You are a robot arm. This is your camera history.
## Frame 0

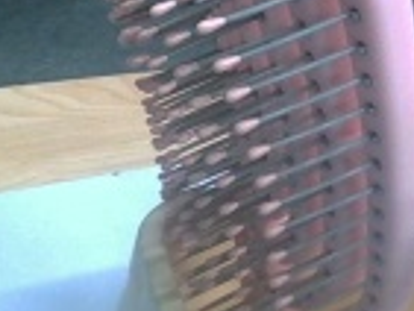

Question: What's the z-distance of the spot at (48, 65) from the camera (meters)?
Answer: 1.344 m

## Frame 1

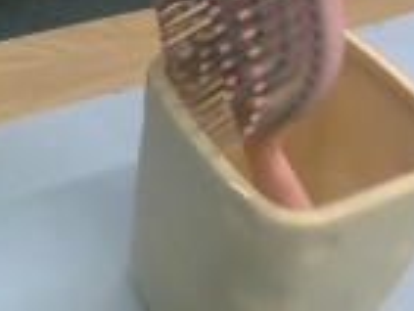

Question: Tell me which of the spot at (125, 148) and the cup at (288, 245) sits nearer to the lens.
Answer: the cup at (288, 245)

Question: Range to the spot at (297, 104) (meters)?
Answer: 0.168 m

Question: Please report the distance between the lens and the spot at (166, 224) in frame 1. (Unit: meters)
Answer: 0.212 m

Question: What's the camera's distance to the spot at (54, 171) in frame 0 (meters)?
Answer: 0.328 m

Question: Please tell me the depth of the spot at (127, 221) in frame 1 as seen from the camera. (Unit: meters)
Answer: 0.297 m

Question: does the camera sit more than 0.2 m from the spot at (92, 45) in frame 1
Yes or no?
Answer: yes

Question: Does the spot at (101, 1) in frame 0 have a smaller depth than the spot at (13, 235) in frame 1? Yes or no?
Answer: no

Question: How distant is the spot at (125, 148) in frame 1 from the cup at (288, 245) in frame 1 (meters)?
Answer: 0.176 m

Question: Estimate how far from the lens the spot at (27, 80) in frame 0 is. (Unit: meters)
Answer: 1.296 m

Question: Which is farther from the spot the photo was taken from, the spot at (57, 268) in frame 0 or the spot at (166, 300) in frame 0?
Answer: the spot at (57, 268) in frame 0

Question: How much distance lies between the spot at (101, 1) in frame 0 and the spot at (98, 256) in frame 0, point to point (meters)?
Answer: 1.352 m

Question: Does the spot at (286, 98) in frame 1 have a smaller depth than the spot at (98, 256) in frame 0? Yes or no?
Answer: yes

